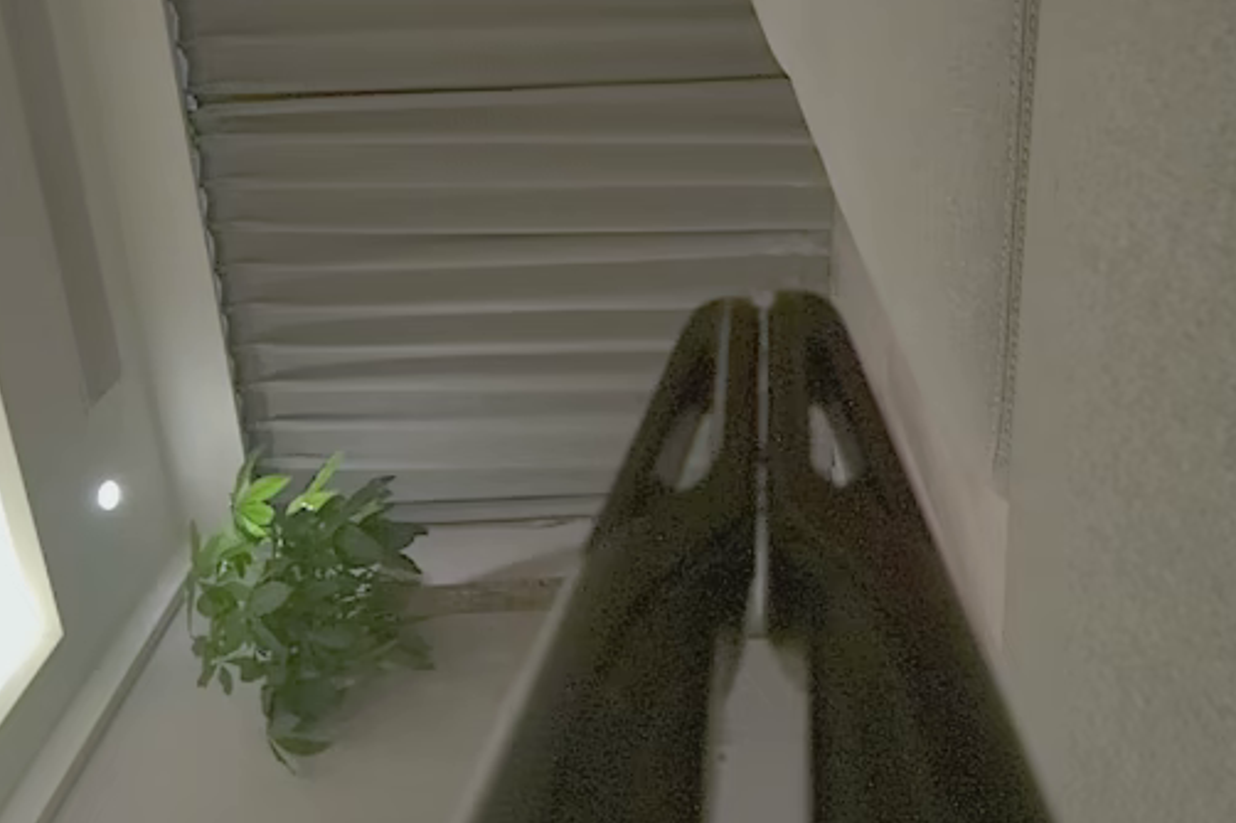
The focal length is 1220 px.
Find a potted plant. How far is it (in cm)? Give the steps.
Location: (306, 572)
Edges: (234, 505), (368, 678)
Apparent span = √((368 − 234)² + (678 − 505)²) = 219 px
Actual span ≈ 59.5 cm
Distance from the camera = focal length × actual span ÷ apparent span = 1220 × 59.5 ÷ 219 = 331.5 cm
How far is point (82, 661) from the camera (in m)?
3.210
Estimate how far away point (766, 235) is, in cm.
382.1
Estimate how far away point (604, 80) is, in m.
3.636
